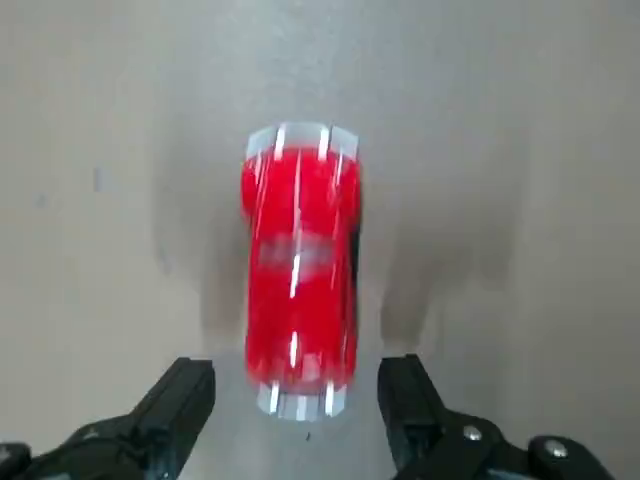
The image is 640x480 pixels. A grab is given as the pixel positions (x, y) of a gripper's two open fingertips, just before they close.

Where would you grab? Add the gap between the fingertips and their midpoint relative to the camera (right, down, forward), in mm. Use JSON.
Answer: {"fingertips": [[228, 259], [380, 262]], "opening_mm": 58, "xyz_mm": [-7, 6, 147]}

